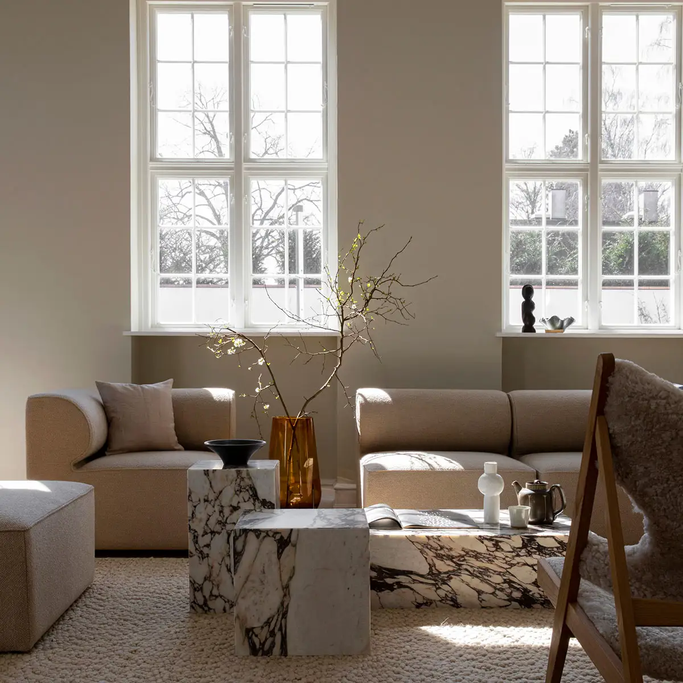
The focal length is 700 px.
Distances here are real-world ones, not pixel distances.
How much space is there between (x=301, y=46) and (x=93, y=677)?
426 cm

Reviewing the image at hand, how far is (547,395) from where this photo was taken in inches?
165

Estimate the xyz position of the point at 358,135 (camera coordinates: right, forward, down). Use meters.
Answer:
(0.12, 4.70, -1.38)

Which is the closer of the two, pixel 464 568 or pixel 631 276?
pixel 464 568

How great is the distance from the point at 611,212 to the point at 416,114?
1592 millimetres

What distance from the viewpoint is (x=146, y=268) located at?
16.3ft

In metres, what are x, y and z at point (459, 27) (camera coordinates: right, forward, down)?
(0.79, 4.72, -2.11)

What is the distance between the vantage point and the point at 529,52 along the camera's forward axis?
5039mm

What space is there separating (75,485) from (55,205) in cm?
247

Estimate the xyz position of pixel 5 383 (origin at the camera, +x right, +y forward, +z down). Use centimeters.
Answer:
(-227, 474, 28)

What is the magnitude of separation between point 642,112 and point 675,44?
55 cm

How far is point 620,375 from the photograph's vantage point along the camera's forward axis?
142cm

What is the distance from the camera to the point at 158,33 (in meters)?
5.00

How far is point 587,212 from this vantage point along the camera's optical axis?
198 inches

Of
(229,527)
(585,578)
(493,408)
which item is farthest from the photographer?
(493,408)

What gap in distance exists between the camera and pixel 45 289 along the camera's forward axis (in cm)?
474

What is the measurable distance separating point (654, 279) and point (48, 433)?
13.5 feet

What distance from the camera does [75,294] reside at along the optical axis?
4.73m

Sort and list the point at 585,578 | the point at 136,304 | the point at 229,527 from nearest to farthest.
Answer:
the point at 585,578 → the point at 229,527 → the point at 136,304

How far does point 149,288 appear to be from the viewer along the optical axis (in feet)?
16.3

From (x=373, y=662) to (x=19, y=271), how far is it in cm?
367

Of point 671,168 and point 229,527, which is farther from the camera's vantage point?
point 671,168

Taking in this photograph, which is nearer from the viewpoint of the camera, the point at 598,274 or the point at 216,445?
the point at 216,445
